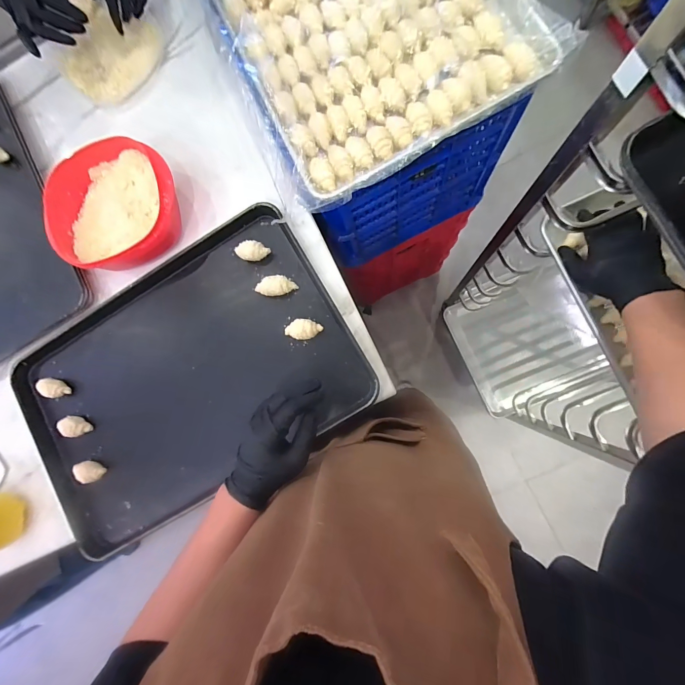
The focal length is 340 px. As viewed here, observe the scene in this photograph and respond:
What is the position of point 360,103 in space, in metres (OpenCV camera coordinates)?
(0.028, -0.373, 0.529)

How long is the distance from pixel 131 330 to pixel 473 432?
133.1cm

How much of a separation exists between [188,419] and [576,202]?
2.559ft

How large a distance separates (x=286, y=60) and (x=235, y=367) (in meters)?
0.538

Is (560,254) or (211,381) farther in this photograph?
(211,381)

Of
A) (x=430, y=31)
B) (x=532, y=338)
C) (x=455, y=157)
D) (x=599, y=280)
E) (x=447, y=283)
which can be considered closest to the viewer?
(x=599, y=280)

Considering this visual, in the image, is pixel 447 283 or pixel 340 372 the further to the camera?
pixel 447 283

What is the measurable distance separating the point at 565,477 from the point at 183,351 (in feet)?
4.577

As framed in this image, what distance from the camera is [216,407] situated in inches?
26.41

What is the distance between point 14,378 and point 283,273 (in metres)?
0.525

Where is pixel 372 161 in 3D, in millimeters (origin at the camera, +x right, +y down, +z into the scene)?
(45, -277, 517)

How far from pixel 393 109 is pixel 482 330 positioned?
0.859 meters

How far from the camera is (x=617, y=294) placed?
1.459ft

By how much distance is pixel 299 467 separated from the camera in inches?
15.96

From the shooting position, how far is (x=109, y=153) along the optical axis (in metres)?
0.609

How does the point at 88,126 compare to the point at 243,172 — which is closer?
the point at 243,172

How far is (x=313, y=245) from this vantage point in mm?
601

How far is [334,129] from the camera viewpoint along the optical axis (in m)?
0.524

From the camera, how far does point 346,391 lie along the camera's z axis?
0.579 metres

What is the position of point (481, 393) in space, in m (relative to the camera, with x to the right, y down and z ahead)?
(0.477, 0.175, 1.161)

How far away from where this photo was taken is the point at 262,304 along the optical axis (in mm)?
612

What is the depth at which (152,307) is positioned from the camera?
64.5 centimetres

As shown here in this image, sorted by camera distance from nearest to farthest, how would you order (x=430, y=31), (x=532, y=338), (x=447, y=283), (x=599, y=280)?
(x=599, y=280) < (x=430, y=31) < (x=532, y=338) < (x=447, y=283)
